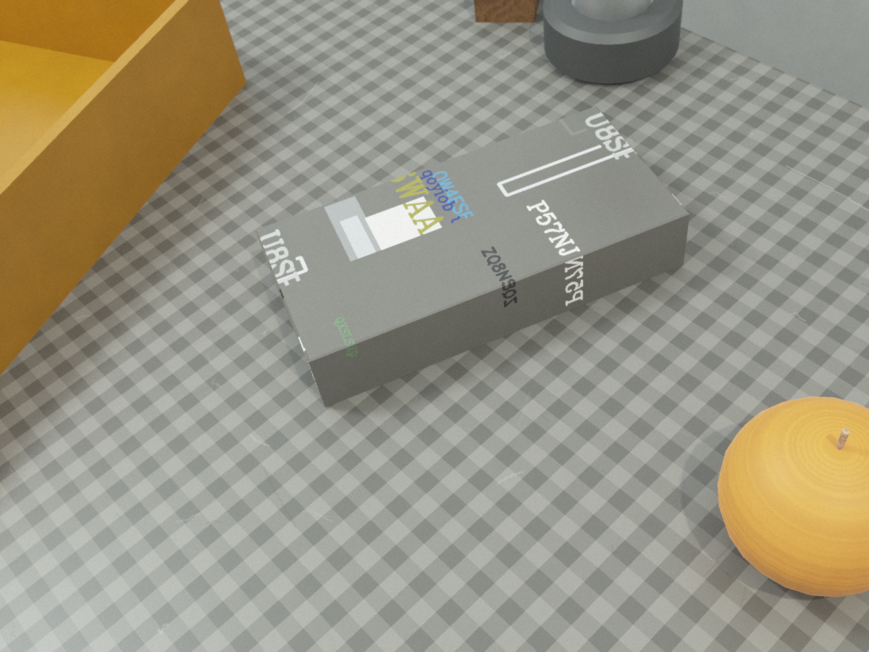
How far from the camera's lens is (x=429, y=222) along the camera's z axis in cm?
45.8

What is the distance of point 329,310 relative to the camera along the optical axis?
0.430 m

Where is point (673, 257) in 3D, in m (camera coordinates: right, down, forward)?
(0.116, -0.033, 0.462)

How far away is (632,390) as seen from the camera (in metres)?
0.427

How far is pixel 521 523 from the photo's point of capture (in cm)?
39.3

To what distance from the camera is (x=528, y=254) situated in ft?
1.434

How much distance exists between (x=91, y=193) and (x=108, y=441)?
0.467 feet

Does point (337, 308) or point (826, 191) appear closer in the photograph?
point (337, 308)

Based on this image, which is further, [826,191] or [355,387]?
[826,191]

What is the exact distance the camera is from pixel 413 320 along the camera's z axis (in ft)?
1.382

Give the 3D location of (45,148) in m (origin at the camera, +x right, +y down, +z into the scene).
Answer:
(-0.192, -0.088, 0.469)

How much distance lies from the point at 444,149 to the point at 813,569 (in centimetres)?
31.5

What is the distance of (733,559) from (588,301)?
143mm

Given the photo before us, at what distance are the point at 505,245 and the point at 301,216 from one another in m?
0.105

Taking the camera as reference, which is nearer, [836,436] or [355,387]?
[836,436]

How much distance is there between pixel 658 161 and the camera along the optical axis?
519mm

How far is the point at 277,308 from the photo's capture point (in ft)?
1.589

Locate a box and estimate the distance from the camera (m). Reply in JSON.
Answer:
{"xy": [470, 251], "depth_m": 0.443}
